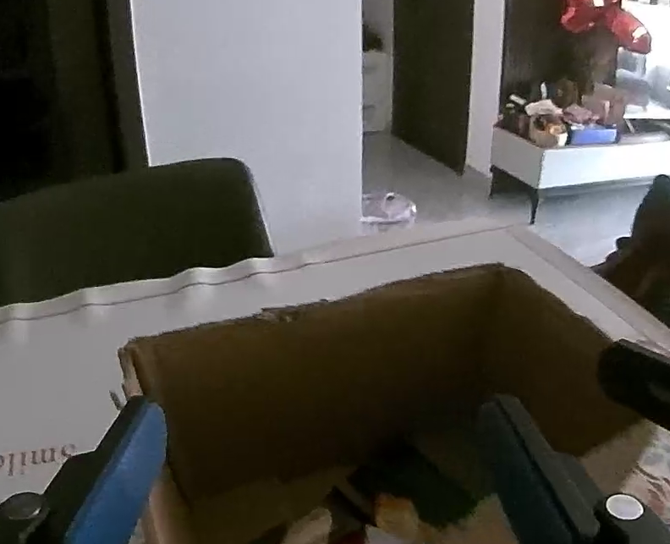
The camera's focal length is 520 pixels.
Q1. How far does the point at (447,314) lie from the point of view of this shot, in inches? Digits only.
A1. 12.3

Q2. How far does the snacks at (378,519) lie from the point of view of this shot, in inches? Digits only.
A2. 11.4

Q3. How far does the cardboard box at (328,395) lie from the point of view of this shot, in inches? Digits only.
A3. 12.1

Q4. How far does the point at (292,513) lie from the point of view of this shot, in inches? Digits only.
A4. 12.3

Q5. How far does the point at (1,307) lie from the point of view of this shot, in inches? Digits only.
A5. 21.0

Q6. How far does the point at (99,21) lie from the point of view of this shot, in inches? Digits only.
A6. 43.2

